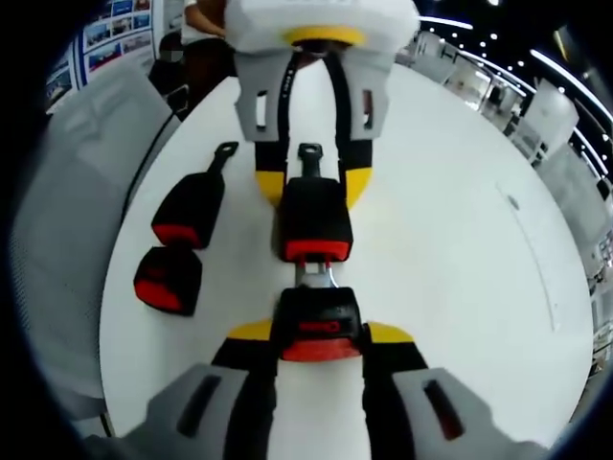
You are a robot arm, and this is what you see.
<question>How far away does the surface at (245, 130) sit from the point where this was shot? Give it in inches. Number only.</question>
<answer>4.5</answer>
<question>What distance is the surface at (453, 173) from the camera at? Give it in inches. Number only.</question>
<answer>9.7</answer>
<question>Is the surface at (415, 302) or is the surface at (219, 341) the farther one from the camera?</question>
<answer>surface at (415, 302)</answer>
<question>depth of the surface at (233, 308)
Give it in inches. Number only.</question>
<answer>5.2</answer>
